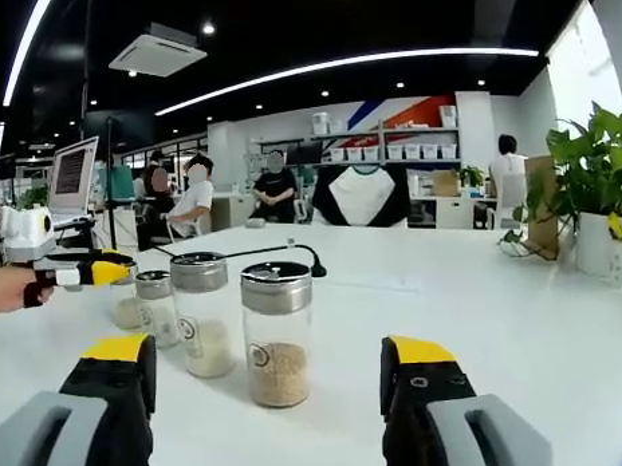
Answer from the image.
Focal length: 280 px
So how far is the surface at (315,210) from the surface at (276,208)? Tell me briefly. Just about 2.00 meters.
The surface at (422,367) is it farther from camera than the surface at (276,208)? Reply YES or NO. NO
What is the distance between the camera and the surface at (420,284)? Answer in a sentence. The camera is 0.49 meters from the surface at (420,284).
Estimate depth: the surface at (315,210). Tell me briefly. About 1.37 meters from the camera.
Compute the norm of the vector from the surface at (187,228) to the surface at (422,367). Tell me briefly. roughly 2.57 meters
